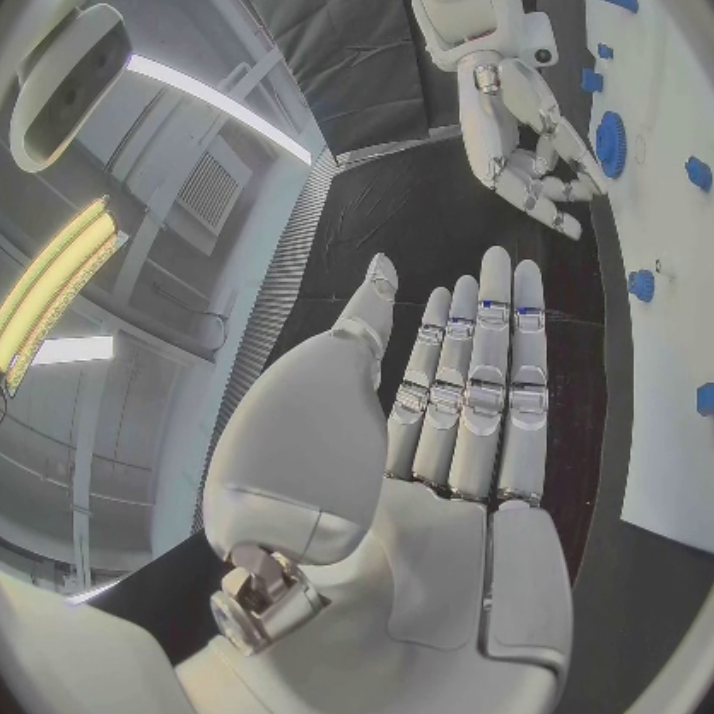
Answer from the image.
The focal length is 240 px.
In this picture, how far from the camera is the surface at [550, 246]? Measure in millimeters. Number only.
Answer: 542
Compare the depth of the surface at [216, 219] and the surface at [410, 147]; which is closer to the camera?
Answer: surface at [410, 147]
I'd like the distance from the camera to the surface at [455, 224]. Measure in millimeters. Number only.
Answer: 790
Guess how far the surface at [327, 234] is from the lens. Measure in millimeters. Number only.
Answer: 1295
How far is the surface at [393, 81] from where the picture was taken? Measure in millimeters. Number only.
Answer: 772
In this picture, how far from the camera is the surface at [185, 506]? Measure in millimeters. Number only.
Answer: 1488
